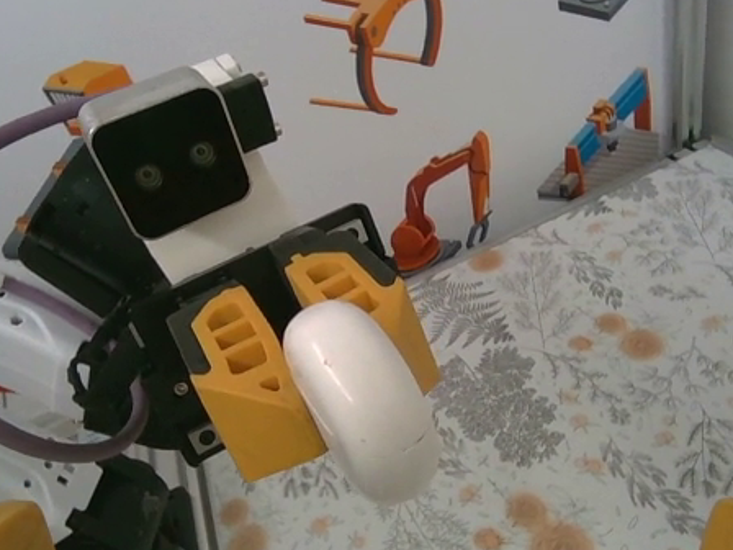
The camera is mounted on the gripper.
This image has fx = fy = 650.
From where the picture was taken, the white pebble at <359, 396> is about 13.2 centimetres away.
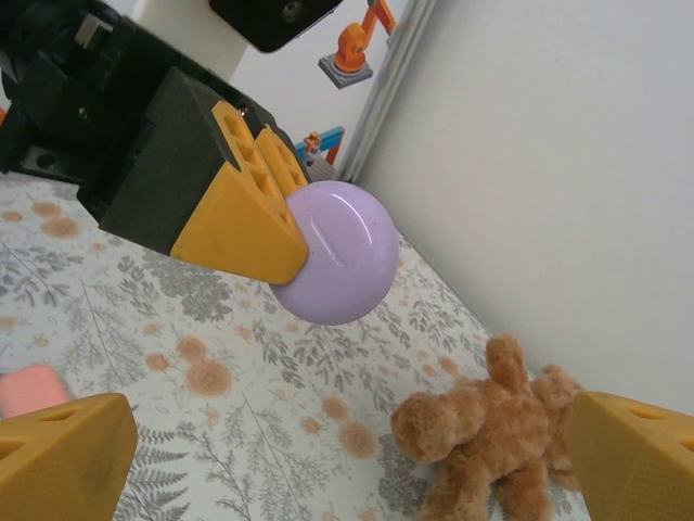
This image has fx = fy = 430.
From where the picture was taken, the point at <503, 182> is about 72.1 centimetres away.
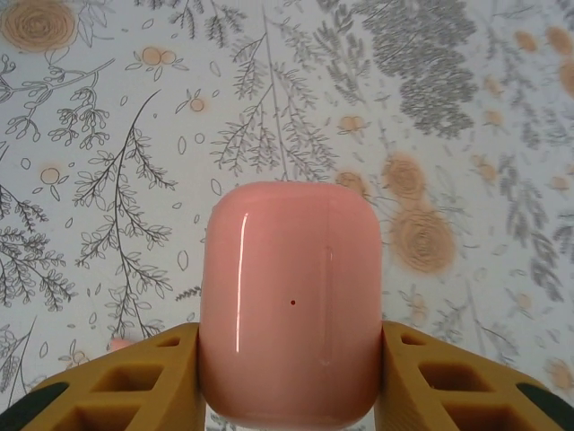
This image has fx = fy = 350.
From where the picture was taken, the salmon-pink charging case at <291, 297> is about 8.0 centimetres away.
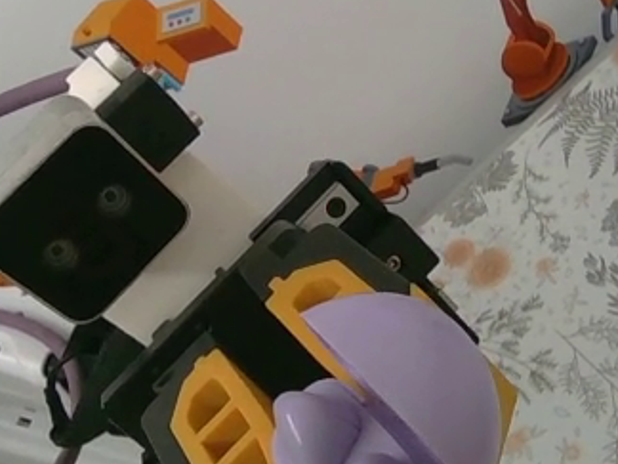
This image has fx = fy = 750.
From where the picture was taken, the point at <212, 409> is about 17.7 centimetres away.
